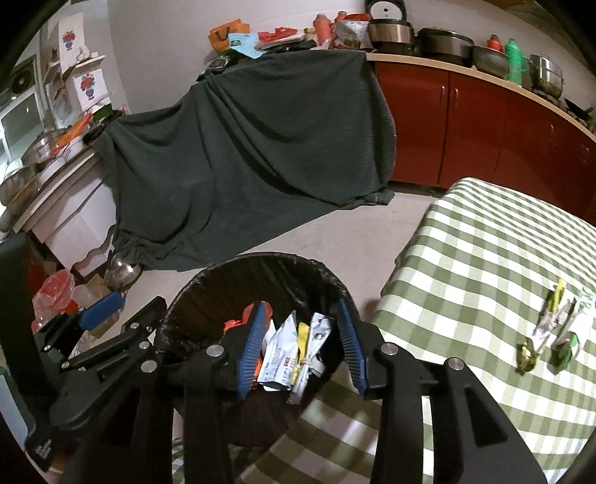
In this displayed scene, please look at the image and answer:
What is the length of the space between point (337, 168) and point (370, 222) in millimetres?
333

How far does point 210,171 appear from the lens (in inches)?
47.42

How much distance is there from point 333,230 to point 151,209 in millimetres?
1013

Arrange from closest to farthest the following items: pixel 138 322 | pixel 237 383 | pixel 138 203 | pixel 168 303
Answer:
pixel 237 383 → pixel 138 322 → pixel 168 303 → pixel 138 203

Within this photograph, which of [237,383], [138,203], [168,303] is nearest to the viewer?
[237,383]

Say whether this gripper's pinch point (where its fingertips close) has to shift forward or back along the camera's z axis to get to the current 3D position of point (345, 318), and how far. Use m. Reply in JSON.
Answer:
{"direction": "back", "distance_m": 0.028}

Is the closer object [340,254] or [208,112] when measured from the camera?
[340,254]

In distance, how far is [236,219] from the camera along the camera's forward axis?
1.24 meters

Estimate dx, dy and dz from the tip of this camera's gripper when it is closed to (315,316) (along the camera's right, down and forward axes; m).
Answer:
(0.016, 0.044, 0.140)

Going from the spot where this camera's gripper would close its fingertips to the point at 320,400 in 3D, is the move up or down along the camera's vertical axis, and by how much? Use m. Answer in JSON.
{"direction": "down", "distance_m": 0.048}

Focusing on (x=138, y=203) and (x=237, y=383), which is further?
(x=138, y=203)

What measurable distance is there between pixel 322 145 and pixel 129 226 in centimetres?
117.2

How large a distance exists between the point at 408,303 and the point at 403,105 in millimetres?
1080

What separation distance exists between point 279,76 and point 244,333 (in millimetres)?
1207

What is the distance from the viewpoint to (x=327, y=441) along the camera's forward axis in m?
0.09

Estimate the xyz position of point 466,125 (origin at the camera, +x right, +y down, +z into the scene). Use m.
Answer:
(0.806, -0.610, 0.767)

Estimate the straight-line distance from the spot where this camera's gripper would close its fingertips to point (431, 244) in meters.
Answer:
0.13

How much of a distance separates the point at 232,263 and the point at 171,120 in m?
1.33

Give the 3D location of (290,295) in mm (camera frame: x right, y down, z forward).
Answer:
(-14, 58, 295)

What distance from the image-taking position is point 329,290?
0.25 m

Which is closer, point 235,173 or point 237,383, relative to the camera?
point 237,383

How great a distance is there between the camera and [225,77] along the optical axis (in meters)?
0.96

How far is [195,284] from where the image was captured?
0.27m

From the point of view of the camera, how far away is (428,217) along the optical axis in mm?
199

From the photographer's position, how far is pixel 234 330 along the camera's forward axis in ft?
0.30

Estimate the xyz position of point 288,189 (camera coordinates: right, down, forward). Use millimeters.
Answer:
(-74, -350, 1283)

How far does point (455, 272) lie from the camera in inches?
5.98
